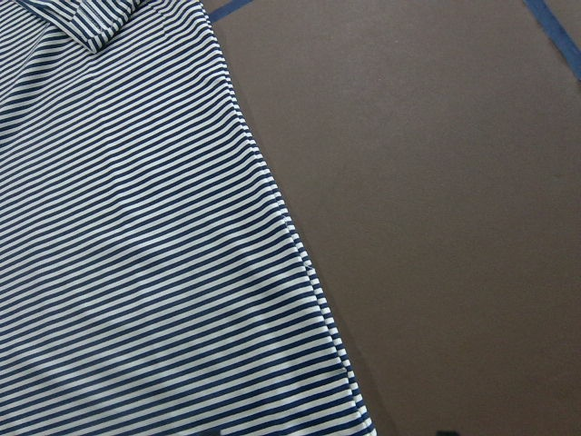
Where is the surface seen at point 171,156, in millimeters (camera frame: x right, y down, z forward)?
(-88, -44, 307)

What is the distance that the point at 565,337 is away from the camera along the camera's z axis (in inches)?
8.65

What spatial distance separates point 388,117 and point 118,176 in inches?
7.87

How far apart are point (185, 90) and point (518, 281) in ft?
0.845

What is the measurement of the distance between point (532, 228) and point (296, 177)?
14.4 centimetres

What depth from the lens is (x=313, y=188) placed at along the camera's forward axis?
0.276 meters

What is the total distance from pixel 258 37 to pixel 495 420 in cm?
29.0

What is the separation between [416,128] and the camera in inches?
10.50

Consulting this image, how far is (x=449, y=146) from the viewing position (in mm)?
259

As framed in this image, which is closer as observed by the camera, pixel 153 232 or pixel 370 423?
pixel 370 423

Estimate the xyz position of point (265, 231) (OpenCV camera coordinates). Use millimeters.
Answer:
(-17, 10, 274)

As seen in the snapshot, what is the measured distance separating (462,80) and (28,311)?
1.125 ft

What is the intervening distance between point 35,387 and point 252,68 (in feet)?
0.901

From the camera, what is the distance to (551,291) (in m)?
0.226

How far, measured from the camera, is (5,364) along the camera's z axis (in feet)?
0.998

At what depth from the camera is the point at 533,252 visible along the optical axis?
233 millimetres

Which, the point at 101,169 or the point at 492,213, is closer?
the point at 492,213

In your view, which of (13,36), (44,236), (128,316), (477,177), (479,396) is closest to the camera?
(479,396)

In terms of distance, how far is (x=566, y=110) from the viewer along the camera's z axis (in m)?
0.245

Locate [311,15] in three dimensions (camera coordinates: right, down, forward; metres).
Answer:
(0.015, -0.146, 0.306)

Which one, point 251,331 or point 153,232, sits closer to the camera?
point 251,331

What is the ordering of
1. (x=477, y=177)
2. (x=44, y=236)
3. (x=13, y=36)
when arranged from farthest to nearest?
1. (x=13, y=36)
2. (x=44, y=236)
3. (x=477, y=177)

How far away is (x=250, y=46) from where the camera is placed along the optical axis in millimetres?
313
